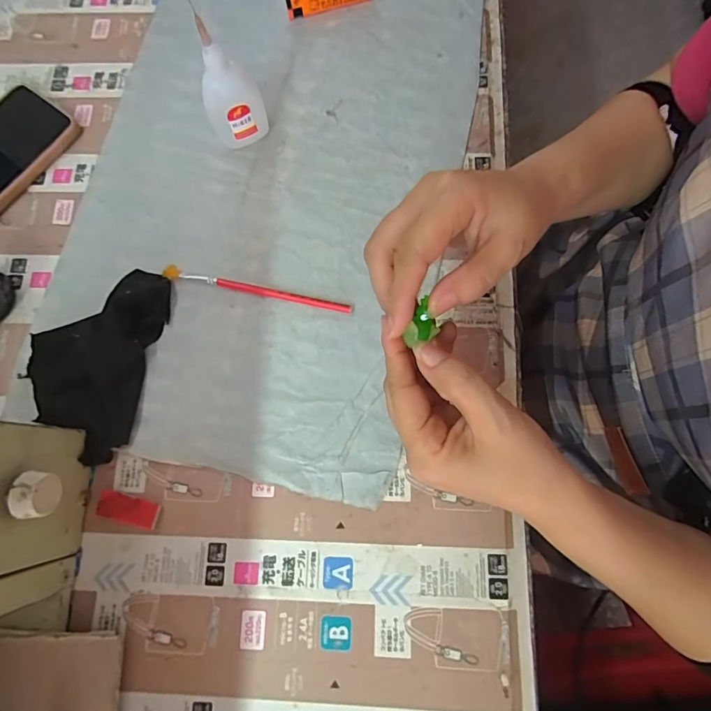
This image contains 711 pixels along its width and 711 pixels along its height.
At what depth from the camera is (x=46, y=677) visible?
276mm

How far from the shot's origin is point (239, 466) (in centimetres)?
32.0

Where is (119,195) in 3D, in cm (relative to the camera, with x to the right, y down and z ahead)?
(-19.9, -13.5, 37.4)

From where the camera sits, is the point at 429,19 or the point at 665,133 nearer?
the point at 665,133

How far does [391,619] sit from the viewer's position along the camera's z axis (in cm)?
29.2

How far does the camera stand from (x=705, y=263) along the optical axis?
0.755 ft

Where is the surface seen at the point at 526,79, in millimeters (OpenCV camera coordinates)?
(466, -753, 1209)

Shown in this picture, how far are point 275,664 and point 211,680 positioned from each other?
44 millimetres

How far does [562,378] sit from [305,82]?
1.136 feet

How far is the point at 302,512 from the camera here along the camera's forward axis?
0.31m

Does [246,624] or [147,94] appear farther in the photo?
[147,94]

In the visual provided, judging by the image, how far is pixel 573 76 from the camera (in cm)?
119.8

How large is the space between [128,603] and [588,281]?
0.46 meters

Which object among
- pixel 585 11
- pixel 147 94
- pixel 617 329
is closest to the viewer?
pixel 617 329

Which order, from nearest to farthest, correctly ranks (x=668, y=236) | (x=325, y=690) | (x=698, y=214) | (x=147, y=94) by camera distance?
(x=698, y=214)
(x=668, y=236)
(x=325, y=690)
(x=147, y=94)

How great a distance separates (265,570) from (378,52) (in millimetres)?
438

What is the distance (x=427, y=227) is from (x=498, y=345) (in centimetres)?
15.1

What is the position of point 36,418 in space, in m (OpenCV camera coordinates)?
(-0.236, 0.047, 0.328)

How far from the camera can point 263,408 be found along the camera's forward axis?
32.8 cm

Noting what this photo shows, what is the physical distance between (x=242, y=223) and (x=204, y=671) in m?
0.33

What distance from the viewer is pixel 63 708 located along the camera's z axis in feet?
0.90

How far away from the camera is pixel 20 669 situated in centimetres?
27.6

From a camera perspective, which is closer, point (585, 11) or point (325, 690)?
point (325, 690)
